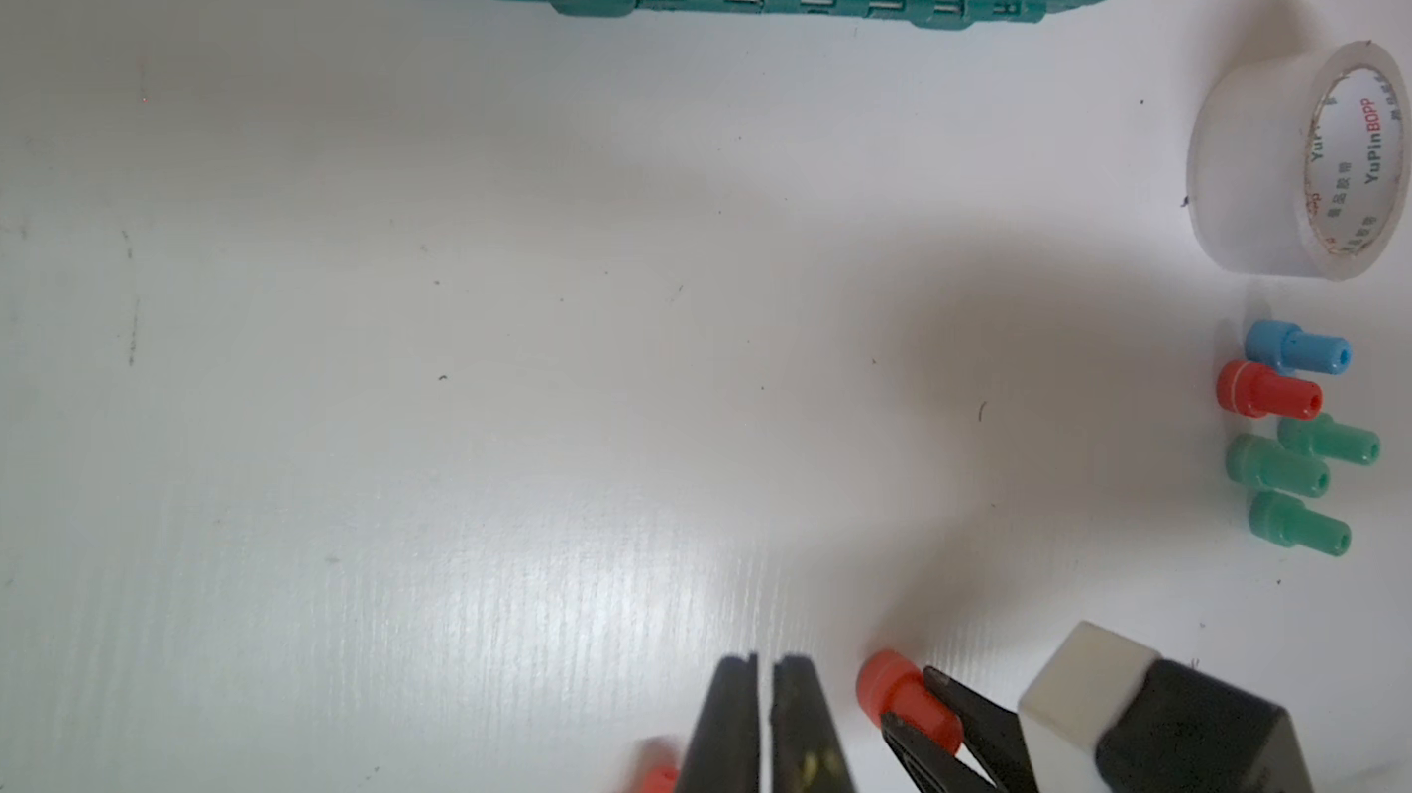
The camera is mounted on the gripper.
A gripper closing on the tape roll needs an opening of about 10.7cm.
